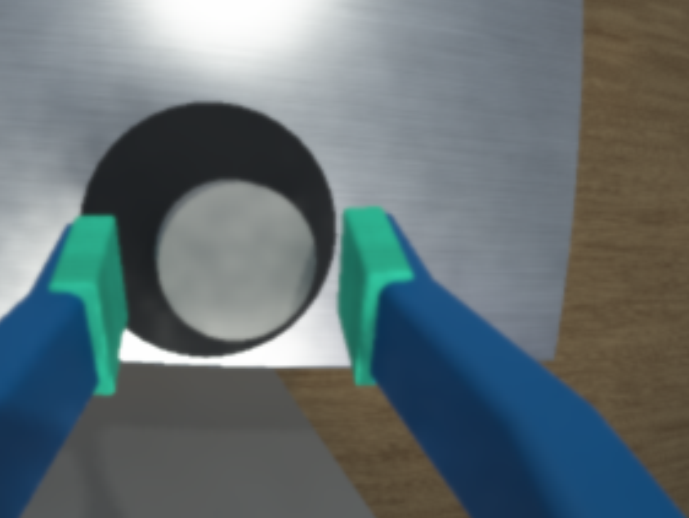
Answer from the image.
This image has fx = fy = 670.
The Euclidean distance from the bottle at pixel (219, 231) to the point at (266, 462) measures 57.9 cm.
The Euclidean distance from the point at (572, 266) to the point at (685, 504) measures 78.1 cm.
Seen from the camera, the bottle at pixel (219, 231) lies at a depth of 12.2 cm.
